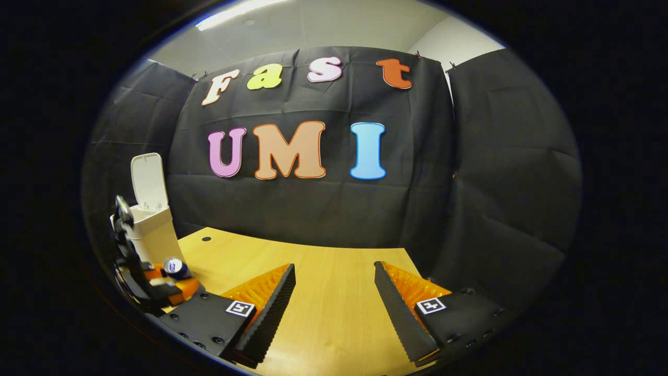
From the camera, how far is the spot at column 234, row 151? 78.6 cm
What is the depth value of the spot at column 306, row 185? 78.5 cm
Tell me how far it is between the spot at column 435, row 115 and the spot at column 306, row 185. 80.9 cm
